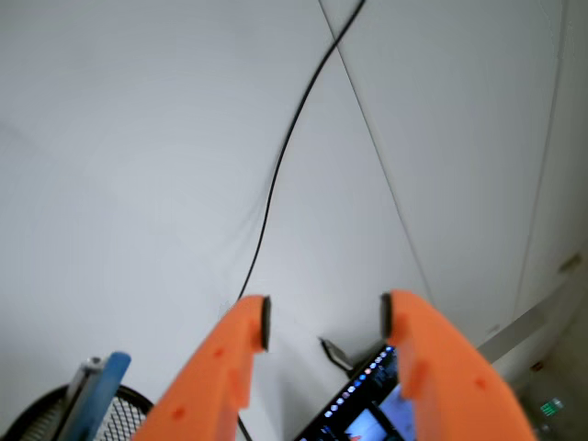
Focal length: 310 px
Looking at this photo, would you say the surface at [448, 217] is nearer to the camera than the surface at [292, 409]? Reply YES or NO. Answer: NO
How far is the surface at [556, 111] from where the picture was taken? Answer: 0.877 m
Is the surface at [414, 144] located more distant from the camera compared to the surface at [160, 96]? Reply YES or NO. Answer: YES
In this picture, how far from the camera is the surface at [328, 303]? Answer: 0.894 m
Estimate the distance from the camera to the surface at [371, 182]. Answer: 0.713 m
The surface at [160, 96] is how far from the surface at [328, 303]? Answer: 0.668 m
